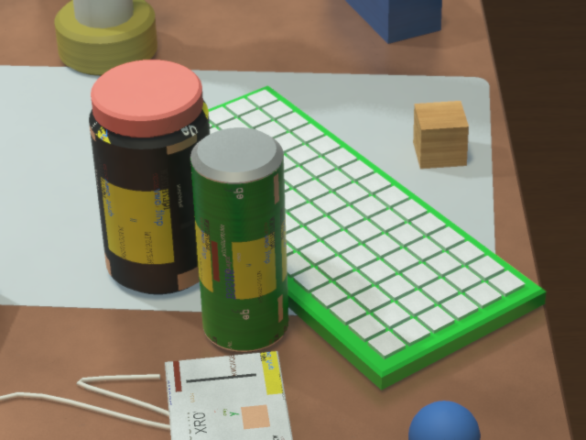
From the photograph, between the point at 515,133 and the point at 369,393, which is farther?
the point at 515,133

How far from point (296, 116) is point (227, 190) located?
0.262 meters

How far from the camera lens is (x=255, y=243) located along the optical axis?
90.6 cm

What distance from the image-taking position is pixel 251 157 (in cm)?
89.0

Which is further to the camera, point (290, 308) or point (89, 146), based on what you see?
point (89, 146)

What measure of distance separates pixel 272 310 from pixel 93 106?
0.529ft

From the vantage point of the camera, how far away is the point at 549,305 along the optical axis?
2377 millimetres

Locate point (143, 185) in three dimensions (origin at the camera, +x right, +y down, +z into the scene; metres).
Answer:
(-0.090, -0.021, 0.946)

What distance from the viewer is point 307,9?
1293mm

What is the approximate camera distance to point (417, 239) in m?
1.020

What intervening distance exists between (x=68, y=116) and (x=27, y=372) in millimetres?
278

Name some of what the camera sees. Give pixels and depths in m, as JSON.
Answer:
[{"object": "cube", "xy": [440, 135], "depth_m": 1.093}]

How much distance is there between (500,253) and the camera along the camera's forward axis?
103.2cm

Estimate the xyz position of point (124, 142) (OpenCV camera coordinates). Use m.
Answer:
(-0.100, -0.046, 0.933)

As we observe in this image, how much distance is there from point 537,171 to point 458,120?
5.197 feet

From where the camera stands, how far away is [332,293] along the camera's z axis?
97.6cm

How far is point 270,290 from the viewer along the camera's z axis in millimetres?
933

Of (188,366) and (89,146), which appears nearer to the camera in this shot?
(188,366)
